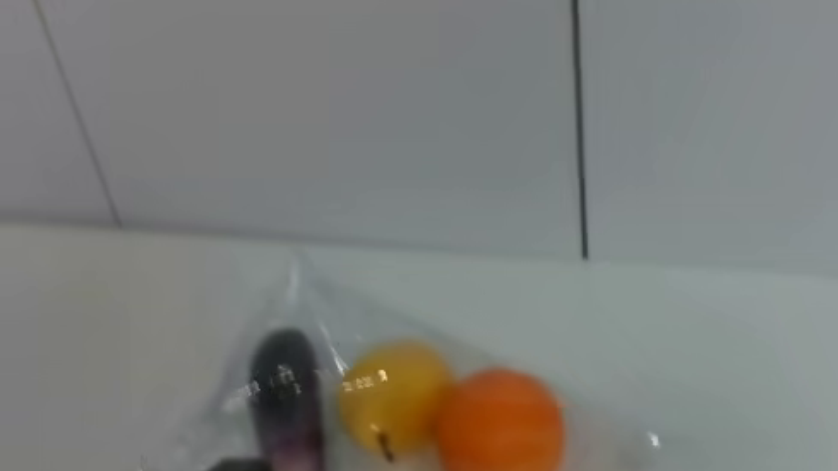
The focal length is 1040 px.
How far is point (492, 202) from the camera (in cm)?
77.3
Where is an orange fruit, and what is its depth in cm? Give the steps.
Pixel: (501, 418)
Edges: (436, 436), (564, 436)
Apparent span = 564 - 436 = 128 px
Physical span ≈ 7.5 cm
Distance = focal length · physical span / apparent span = 1040 · 7.5 / 128 = 60.9 cm
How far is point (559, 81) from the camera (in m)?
0.689
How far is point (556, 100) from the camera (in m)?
0.700
